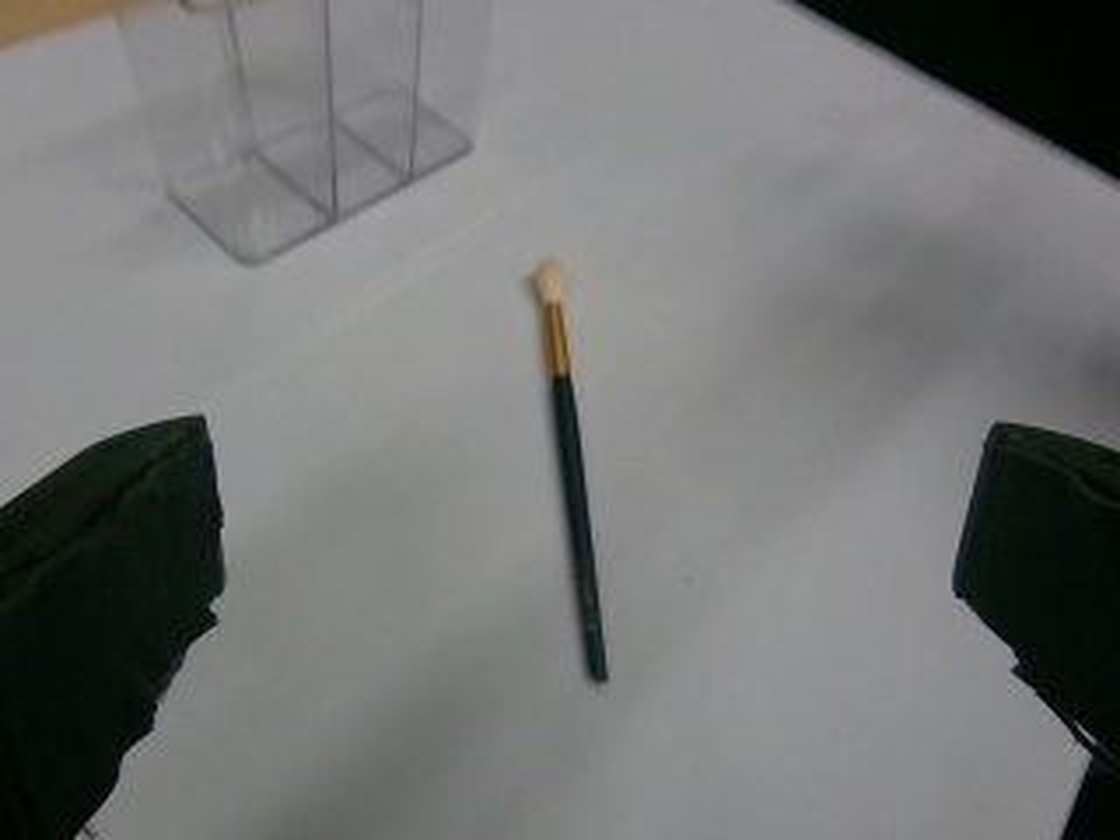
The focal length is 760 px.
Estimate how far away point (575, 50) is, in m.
0.411
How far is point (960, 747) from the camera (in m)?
0.232
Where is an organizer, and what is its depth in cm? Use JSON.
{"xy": [309, 96], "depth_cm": 25.9}
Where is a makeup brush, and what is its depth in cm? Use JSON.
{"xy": [551, 278], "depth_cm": 30.4}
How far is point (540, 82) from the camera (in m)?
0.390
